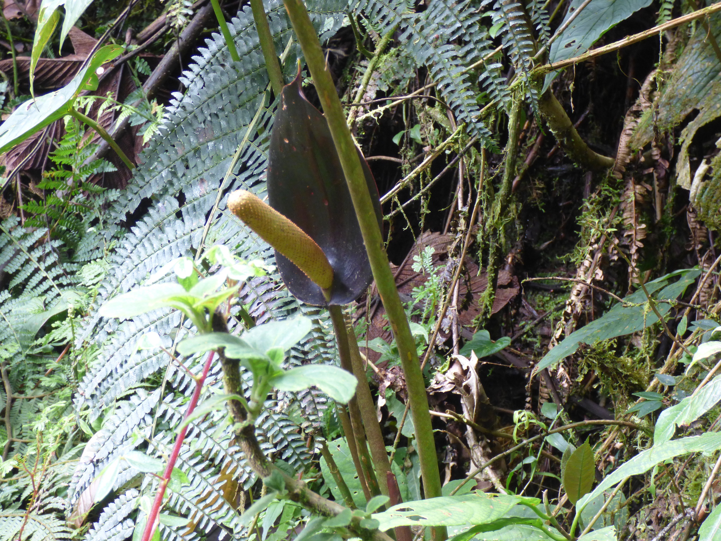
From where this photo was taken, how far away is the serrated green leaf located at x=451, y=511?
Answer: 639 mm
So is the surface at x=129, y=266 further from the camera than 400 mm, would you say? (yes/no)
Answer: yes
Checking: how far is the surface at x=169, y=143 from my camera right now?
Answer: 1093 mm
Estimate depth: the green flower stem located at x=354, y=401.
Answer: 766 mm
